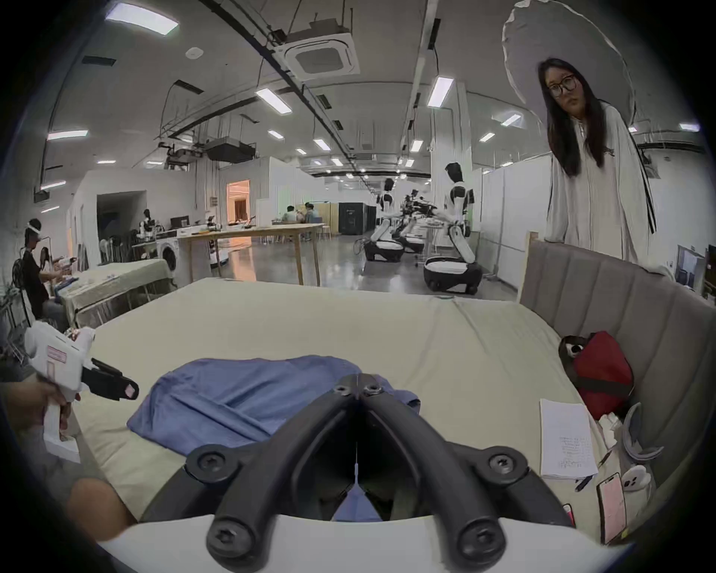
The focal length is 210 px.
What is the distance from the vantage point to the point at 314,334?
66.1cm

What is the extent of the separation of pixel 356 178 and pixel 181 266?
6.988 m

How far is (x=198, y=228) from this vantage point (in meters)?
2.198

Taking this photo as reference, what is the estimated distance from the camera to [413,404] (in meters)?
0.363

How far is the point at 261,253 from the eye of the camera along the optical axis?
510.3cm

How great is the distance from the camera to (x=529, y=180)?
1.862 m

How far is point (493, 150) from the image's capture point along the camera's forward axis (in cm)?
573.5

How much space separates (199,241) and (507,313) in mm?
3265

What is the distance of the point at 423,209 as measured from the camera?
2211 millimetres

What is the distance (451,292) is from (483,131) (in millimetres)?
6917

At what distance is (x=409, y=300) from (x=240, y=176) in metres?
7.881

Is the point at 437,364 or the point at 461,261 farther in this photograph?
the point at 461,261

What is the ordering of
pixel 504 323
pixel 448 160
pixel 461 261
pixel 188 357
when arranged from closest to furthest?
pixel 188 357
pixel 504 323
pixel 461 261
pixel 448 160

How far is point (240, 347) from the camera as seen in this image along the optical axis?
1.837 ft

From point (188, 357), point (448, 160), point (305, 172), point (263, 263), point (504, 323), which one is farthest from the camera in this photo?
point (305, 172)

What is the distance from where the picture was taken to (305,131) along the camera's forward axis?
6.144 m

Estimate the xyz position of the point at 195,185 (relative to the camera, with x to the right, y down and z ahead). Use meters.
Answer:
(-5.855, -3.639, 5.563)

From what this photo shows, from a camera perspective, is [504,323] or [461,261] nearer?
[504,323]

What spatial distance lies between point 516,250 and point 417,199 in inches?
62.62

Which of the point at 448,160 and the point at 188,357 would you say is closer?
the point at 188,357

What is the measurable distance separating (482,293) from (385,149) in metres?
7.643

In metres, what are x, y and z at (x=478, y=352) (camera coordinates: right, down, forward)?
(0.360, 0.197, 0.550)

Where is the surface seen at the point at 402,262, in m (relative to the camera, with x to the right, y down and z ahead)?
(0.844, -0.451, 3.921)
